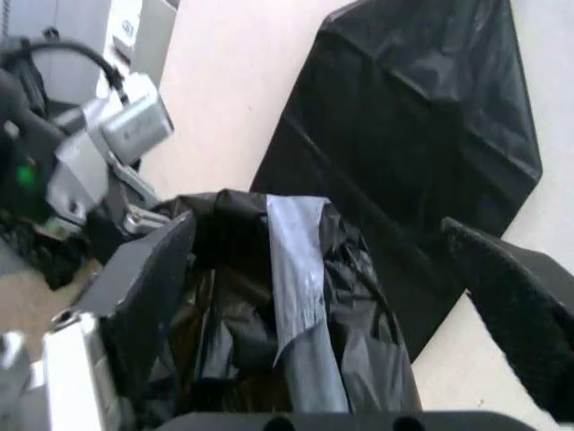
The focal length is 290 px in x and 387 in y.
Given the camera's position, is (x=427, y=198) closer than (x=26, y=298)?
Yes

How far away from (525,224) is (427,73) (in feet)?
0.572

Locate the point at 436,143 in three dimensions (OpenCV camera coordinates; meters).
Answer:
(0.188, -0.068, 0.357)

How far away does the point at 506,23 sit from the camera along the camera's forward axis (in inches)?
12.82

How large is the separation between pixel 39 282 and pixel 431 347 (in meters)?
0.837

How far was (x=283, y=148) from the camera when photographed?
0.465m

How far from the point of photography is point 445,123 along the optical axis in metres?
0.351

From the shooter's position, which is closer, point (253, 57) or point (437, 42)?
point (437, 42)

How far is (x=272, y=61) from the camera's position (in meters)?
0.517

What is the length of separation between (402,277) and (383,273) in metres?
0.024

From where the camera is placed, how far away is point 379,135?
0.391 metres

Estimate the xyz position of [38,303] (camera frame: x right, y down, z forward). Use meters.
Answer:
(-0.558, 0.147, 0.652)

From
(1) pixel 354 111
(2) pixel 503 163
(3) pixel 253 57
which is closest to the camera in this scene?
(2) pixel 503 163

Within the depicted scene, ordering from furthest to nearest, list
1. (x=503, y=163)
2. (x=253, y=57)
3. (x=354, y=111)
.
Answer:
1. (x=253, y=57)
2. (x=354, y=111)
3. (x=503, y=163)

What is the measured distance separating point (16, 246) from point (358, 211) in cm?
81.8

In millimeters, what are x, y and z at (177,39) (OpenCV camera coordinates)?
(-248, -308, 668)

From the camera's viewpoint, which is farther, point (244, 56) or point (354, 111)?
point (244, 56)

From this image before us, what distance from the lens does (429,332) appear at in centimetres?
37.0

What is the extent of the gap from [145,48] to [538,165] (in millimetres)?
1103

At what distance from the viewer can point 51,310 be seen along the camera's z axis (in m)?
0.657

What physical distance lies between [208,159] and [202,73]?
0.455ft

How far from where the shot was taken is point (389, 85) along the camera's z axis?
1.248 ft

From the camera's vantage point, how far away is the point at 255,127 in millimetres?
550
